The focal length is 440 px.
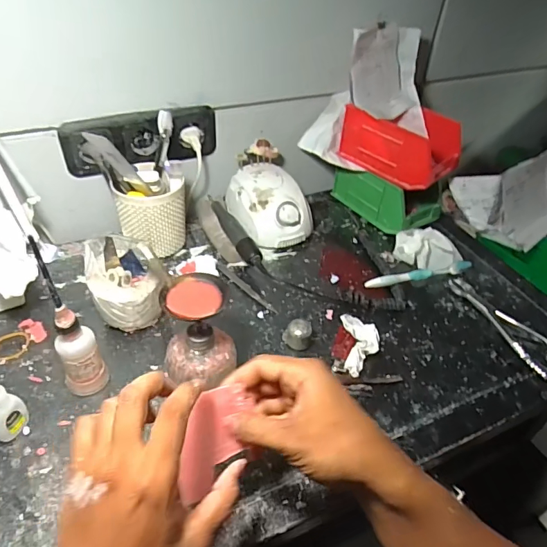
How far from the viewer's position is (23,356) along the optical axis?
0.501 m

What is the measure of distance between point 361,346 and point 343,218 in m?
0.291

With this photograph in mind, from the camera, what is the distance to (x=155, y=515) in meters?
0.269

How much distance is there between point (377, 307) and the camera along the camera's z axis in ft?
1.901

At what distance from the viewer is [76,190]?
2.247ft

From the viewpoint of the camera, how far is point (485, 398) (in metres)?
0.500

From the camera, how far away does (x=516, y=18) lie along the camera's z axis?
2.883 feet

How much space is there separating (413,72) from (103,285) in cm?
56.6

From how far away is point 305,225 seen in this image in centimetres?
67.1

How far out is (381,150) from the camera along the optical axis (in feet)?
2.212

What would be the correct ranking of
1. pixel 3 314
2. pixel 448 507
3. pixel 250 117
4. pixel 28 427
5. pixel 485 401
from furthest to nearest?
pixel 250 117
pixel 3 314
pixel 485 401
pixel 28 427
pixel 448 507

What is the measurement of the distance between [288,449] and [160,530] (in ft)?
0.321

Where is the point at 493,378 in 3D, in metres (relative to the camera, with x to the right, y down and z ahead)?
(0.258, 0.123, 0.516)

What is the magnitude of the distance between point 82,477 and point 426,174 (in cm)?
56.9

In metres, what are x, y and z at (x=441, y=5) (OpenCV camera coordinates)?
(0.271, -0.432, 0.710)

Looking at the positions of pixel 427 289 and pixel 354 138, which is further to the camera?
pixel 354 138

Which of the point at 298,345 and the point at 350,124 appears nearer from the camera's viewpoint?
the point at 298,345

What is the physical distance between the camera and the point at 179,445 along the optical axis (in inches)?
11.32

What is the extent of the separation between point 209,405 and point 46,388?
22.4 centimetres

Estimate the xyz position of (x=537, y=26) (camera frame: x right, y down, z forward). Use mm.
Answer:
(526, -492, 876)

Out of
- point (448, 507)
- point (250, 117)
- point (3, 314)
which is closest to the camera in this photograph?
point (448, 507)

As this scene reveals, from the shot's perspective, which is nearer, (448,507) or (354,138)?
(448,507)

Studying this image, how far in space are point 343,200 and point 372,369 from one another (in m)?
0.355
